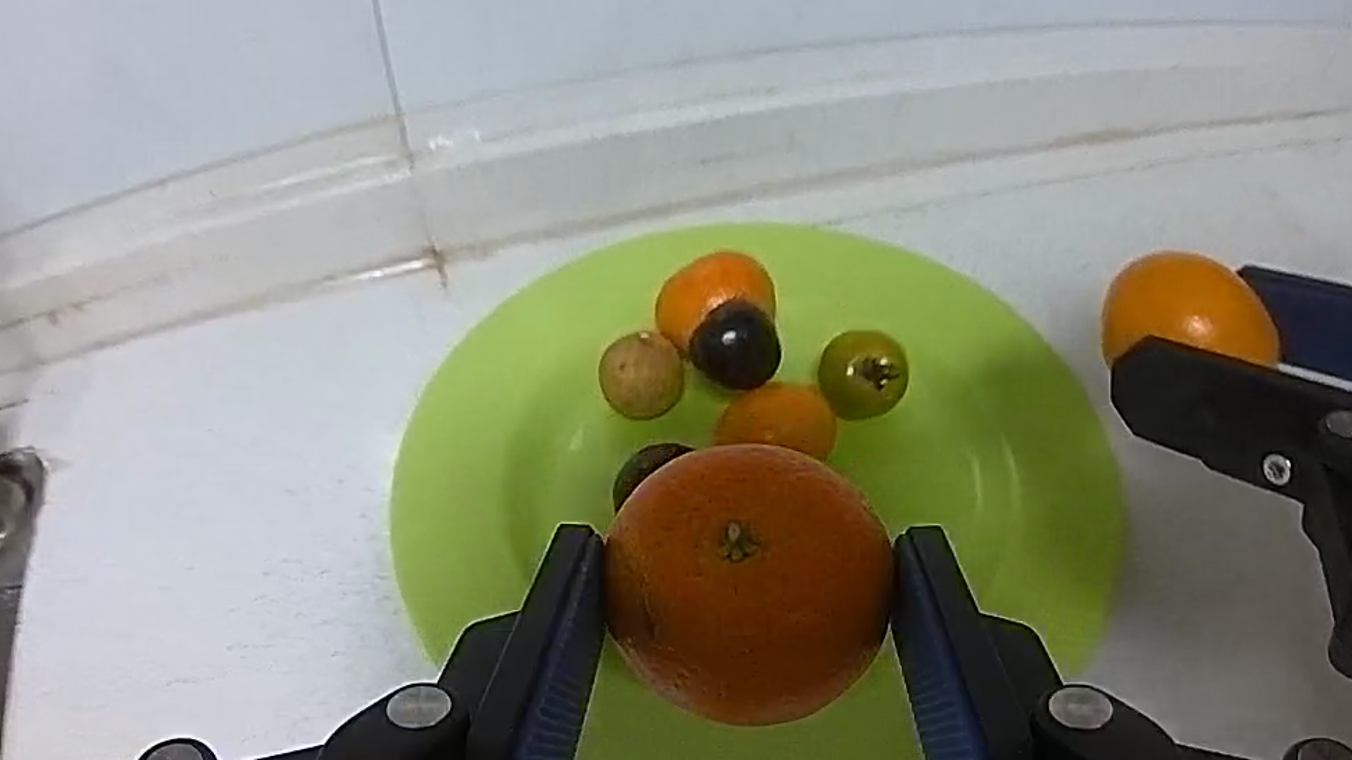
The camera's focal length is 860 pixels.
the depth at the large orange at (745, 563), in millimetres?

approx. 96 mm

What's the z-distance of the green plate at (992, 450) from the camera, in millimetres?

approx. 261 mm

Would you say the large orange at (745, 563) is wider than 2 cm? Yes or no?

yes

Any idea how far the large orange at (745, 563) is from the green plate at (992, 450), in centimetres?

approx. 18.2 cm

